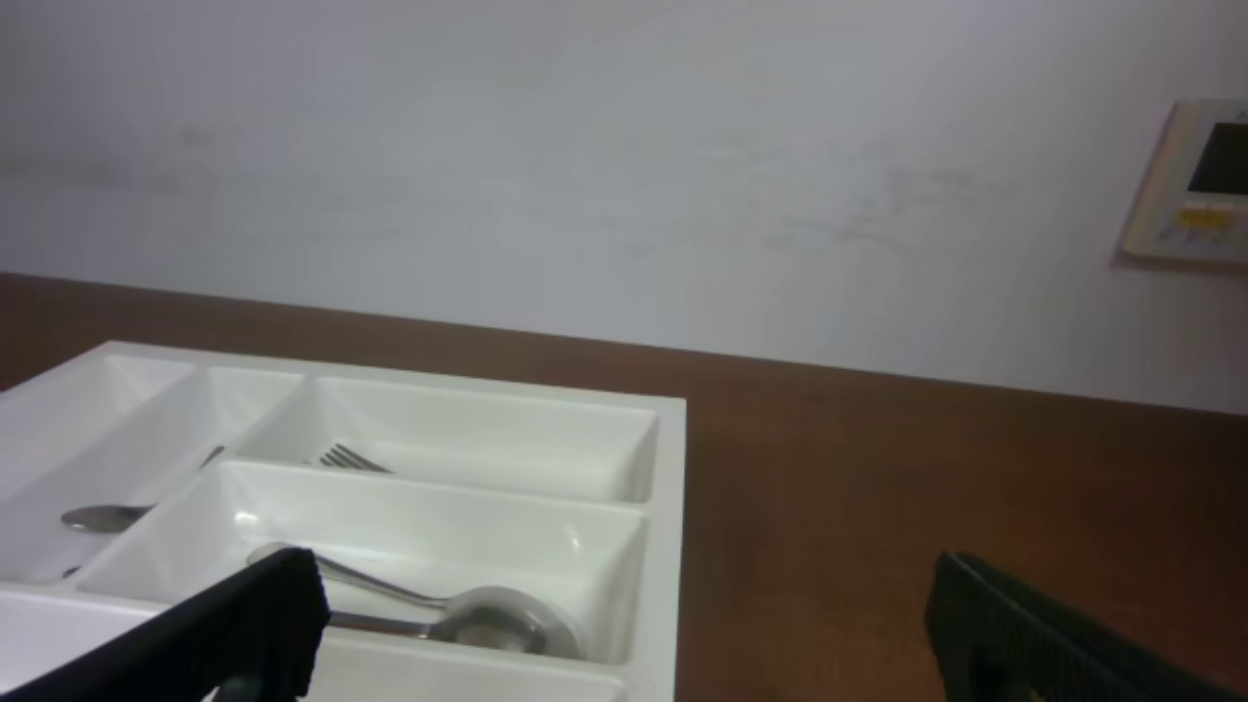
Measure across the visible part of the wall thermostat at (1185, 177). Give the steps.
Physical span ≈ 13.0 cm
Edges: (1185, 102), (1185, 260)
Span in the image = 260 − 102 = 158 px
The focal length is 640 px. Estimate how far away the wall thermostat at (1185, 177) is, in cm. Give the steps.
Distance = focal length × physical span ÷ span in the image = 640 × 13.0 ÷ 158 = 52.7 cm
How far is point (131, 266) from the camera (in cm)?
70.1
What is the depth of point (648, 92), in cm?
55.2
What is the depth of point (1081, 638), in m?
0.066
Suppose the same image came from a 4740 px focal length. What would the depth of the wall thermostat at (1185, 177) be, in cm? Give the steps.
Distance = focal length × physical span ÷ span in the image = 4740 × 13.0 ÷ 158 = 390.0 cm
